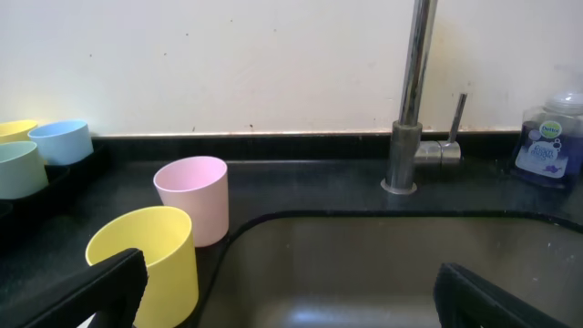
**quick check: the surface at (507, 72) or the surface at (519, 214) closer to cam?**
The surface at (519, 214)

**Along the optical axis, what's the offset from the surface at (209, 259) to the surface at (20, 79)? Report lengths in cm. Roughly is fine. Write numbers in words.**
Seventeen centimetres

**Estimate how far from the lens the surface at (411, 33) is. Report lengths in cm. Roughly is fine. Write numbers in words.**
Thirty-three centimetres

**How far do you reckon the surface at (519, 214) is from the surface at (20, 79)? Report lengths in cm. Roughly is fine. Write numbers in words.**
Seventy-six centimetres

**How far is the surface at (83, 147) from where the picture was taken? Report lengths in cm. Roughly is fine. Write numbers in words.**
Forty-six centimetres

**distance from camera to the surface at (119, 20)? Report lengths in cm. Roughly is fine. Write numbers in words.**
Forty-four centimetres

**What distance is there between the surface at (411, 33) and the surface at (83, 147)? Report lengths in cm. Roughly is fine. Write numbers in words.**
Forty-nine centimetres

